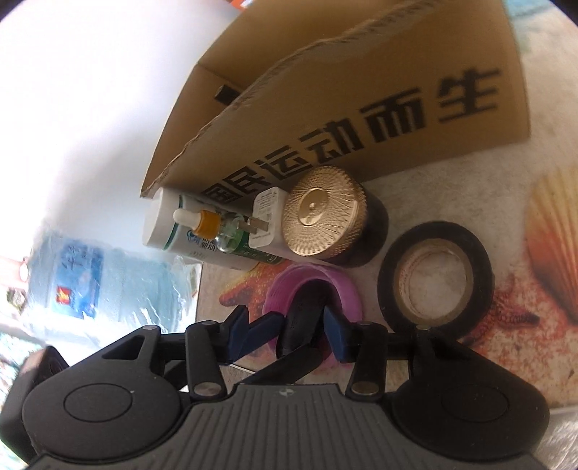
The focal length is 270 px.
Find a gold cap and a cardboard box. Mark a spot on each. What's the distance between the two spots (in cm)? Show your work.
Gold cap: pixel (326, 208), depth ≈ 14.5 cm
Cardboard box: pixel (374, 89), depth ≈ 9.5 cm
Difference across the image ≈ 4.7 cm
Depth difference = 14.5 - 9.5 = 5.0 cm
Straight-line distance = √(difference across the image² + depth difference²) = √(4.7² + 5.0²) = 6.9 cm
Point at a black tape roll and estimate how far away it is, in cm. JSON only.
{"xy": [426, 239], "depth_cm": 12.7}
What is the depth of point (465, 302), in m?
0.104
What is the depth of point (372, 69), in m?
0.084
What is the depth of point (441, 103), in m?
0.093
